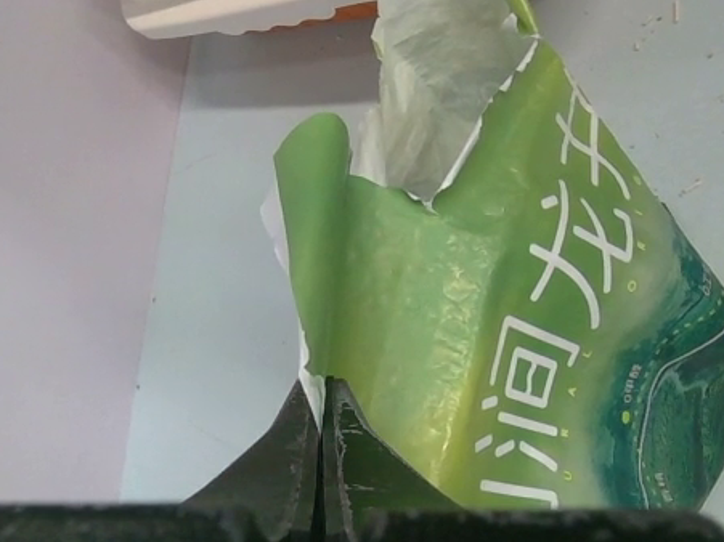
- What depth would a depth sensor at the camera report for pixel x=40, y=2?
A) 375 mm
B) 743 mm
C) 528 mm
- C)
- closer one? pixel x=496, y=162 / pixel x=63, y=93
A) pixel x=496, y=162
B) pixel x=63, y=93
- A)
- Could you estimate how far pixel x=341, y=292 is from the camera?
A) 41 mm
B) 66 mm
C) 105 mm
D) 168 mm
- D)
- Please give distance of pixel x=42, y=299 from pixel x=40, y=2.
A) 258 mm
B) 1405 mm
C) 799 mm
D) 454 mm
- A)
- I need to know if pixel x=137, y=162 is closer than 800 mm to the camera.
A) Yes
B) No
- A)
